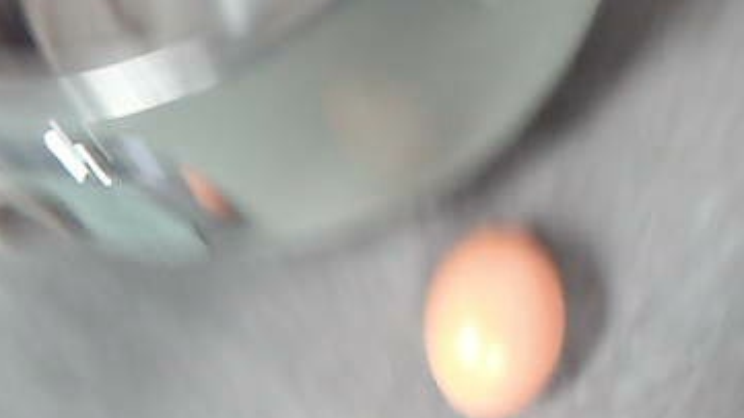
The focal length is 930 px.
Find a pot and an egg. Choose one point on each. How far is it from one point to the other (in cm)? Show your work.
Pot: pixel (400, 7), depth: about 21.9 cm
Egg: pixel (495, 305), depth: about 27.4 cm
Difference across the image: about 7.6 cm
Depth difference = 27.4 - 21.9 = 5.5 cm
Straight-line distance = sqrt(difference across the image^2 + depth difference^2) = sqrt(7.6^2 + 5.5^2) = 9.4 cm
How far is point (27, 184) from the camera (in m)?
0.25
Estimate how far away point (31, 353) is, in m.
0.36
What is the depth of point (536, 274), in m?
0.28
